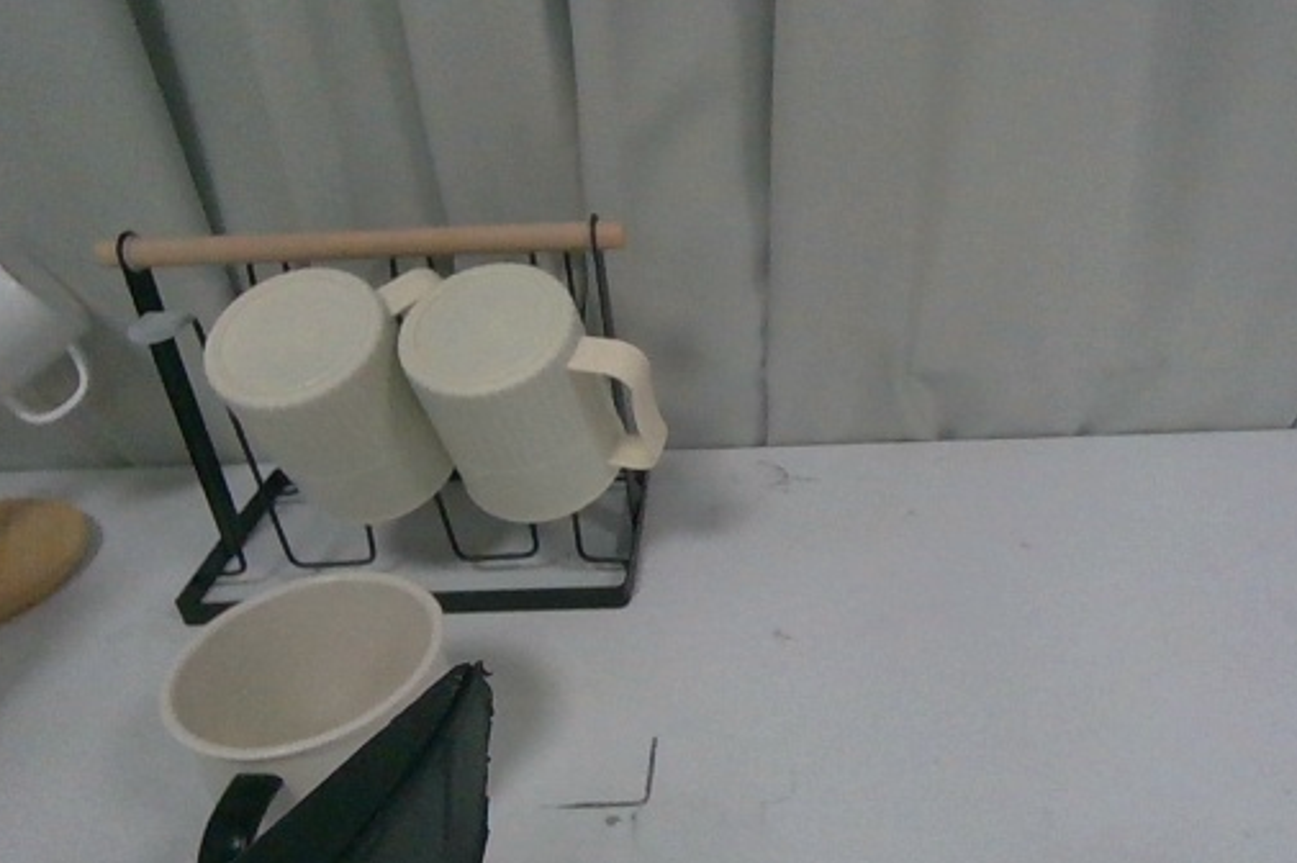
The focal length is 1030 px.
Query: More than 4 centimetres wide: is that true of the cup at (504,366)?
Result: yes
Query: How far does the cup at (504,366) lie from the point of view of this shot? A rough figure will do. Use a full sentence.
Result: From the viewpoint of this photo, the cup at (504,366) is 41 centimetres away.
